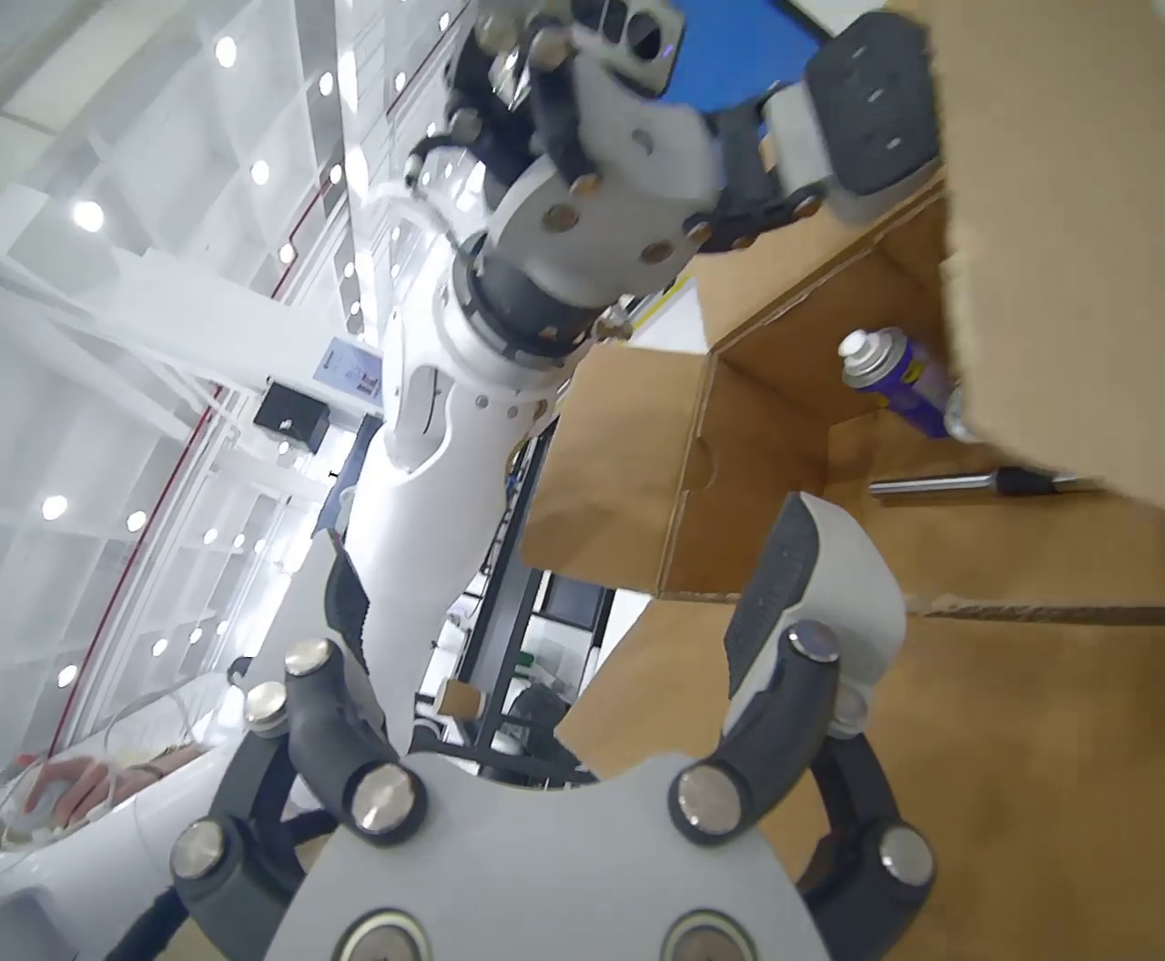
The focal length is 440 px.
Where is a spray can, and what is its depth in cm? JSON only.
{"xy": [884, 365], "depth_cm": 27.4}
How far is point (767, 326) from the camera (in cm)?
34.7
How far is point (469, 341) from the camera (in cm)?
18.6
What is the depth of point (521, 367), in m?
0.193
